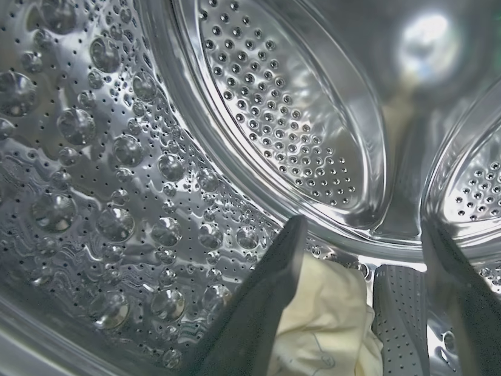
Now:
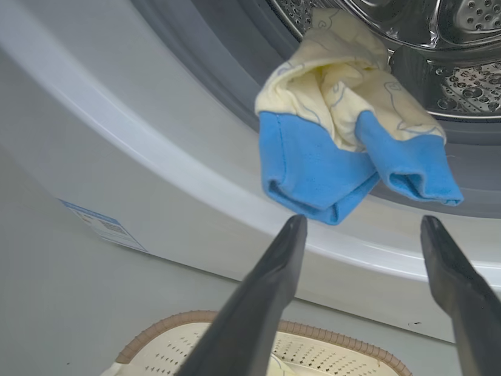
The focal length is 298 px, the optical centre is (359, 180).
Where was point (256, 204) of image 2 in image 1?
out of view
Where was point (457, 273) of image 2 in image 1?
on the gripper
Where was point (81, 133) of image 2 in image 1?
out of view
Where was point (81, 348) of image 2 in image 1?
out of view
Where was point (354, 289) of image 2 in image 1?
out of view
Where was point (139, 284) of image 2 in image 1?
out of view
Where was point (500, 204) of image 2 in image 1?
out of view
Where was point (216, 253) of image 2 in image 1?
out of view
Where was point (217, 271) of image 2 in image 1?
out of view
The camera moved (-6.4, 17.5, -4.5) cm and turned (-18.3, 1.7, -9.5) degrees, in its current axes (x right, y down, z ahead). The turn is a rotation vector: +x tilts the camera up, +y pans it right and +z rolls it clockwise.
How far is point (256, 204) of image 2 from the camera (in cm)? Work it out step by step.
Match in image 1: out of view, so can't triangulate
Estimated depth ≈ 23.8 cm
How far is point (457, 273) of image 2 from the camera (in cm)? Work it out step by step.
Match in image 1: it moves with the camera, so can't triangulate
Estimated depth ≈ 8.6 cm
